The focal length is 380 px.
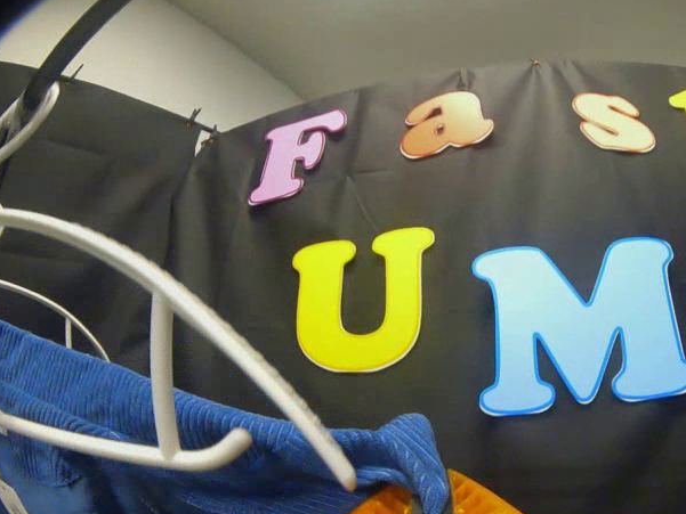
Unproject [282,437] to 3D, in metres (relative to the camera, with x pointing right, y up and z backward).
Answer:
(-0.027, -0.075, -0.123)

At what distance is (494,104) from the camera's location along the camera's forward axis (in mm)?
775

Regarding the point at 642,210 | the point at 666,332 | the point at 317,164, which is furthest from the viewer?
the point at 317,164

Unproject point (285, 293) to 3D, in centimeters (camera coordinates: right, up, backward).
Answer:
(-12.5, -8.6, -78.9)

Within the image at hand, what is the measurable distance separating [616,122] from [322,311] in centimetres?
80.3

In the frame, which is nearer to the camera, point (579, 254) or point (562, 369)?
point (562, 369)

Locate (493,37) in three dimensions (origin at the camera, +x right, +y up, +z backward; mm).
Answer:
(816, 1648, -1823)

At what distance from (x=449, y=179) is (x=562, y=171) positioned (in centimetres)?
23.2

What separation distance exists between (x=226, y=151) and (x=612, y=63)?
1242 mm

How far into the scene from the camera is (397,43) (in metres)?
2.01

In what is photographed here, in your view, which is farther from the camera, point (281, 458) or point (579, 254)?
point (579, 254)

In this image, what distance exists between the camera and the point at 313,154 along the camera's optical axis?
0.96 meters

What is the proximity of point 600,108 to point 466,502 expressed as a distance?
0.92 m

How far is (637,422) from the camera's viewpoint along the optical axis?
0.35 m

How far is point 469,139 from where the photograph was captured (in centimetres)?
75.0

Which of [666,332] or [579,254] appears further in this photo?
[579,254]

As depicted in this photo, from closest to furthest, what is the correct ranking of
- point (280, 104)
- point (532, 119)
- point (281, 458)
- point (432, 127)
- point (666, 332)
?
point (281, 458) < point (666, 332) < point (532, 119) < point (432, 127) < point (280, 104)

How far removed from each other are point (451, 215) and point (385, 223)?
13.8 cm

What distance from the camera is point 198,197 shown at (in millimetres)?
1125

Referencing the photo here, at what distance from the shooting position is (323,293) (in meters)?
0.74

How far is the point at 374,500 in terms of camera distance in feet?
0.34

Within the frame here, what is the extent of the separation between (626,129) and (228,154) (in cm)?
115.7

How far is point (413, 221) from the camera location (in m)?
0.71
